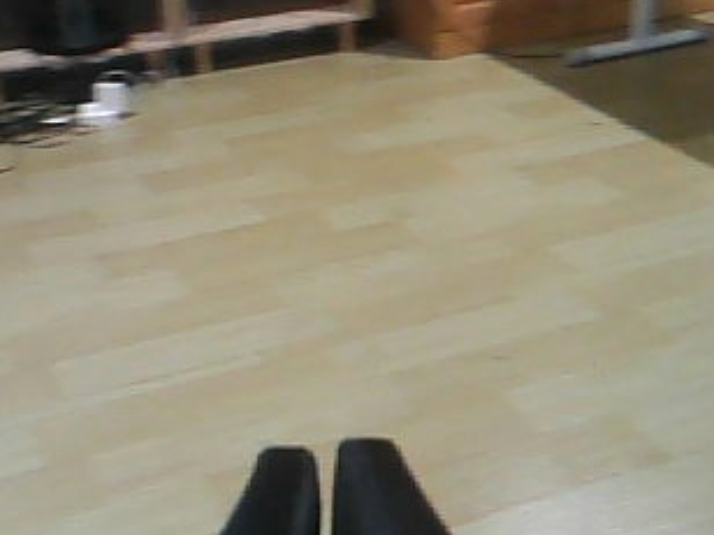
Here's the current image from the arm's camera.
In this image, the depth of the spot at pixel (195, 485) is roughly 153.9 centimeters.
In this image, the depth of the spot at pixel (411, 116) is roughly 268.7 centimeters.
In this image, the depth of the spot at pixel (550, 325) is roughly 203.1 centimeters.
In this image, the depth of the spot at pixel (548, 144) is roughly 278.8 centimeters.
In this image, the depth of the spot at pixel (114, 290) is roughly 201.5 centimeters.
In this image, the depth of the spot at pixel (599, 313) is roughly 206.1 centimeters.
